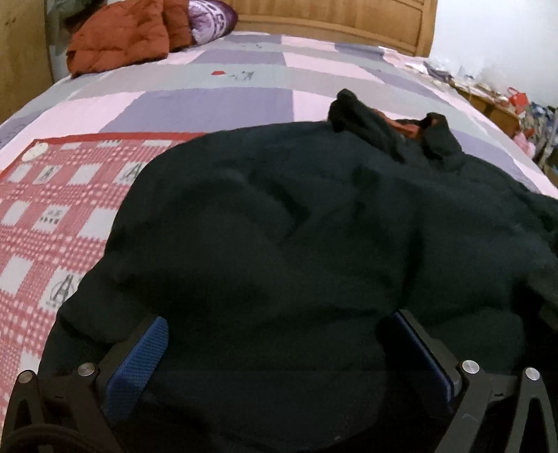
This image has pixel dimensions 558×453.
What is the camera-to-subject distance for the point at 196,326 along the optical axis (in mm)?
93

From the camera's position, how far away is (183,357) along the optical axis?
83mm

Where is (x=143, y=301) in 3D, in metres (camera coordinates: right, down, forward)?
(-0.070, 0.038, 0.099)

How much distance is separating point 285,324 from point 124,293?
90 millimetres

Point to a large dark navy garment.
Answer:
[297, 226]

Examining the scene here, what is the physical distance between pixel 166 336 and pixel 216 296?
0.03 metres

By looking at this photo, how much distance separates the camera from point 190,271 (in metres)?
0.10

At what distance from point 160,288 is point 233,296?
0.04m

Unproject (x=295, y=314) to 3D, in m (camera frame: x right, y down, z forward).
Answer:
(0.010, 0.037, 0.092)

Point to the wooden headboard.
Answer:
(331, 20)

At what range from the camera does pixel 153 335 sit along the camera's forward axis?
77 mm

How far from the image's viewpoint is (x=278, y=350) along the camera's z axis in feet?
0.28

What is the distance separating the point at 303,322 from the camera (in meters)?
0.09

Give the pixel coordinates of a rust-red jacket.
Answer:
(122, 38)

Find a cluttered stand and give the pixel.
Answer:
(506, 105)

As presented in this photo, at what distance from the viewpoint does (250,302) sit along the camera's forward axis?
0.09 metres

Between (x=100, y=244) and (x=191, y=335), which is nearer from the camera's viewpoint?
(x=191, y=335)

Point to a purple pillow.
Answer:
(212,17)

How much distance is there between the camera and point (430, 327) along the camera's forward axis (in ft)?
0.30

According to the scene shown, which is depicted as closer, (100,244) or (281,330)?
(281,330)

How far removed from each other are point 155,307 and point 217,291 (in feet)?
0.12
